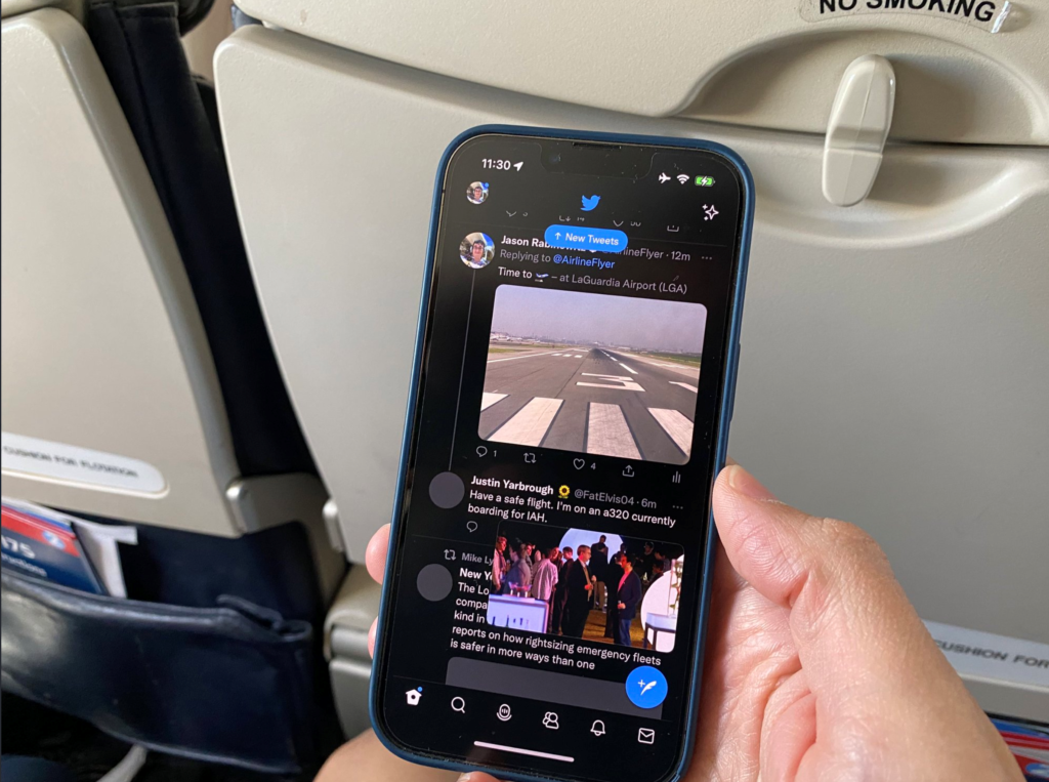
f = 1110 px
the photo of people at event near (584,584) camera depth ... 26.0 centimeters
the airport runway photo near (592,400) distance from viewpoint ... 25.6 centimeters
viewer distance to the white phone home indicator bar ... 25.8 centimeters
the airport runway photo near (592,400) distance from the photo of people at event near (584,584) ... 4.3 centimeters
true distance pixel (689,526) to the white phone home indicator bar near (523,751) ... 6.5 centimeters
